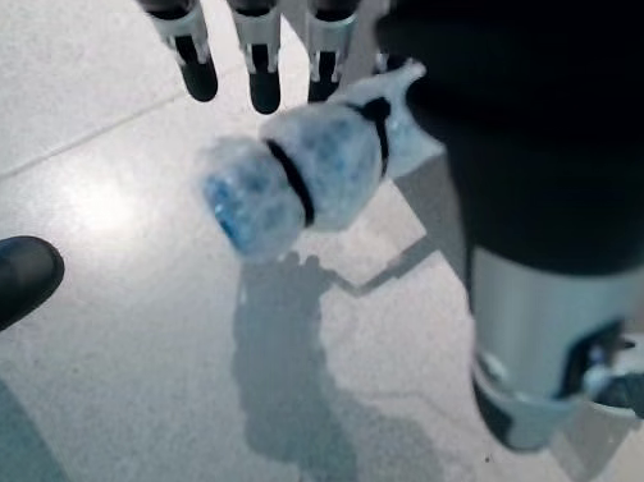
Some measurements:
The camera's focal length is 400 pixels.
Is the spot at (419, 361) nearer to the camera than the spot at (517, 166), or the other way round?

spot at (517, 166)

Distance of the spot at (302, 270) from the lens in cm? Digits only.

44.9

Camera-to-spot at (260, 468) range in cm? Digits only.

40.0

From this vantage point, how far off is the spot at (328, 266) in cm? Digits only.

45.8

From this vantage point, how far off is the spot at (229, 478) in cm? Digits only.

39.0

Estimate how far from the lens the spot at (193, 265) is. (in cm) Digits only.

41.9

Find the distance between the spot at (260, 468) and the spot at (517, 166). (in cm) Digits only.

42.2

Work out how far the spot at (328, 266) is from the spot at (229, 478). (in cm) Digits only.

23.7

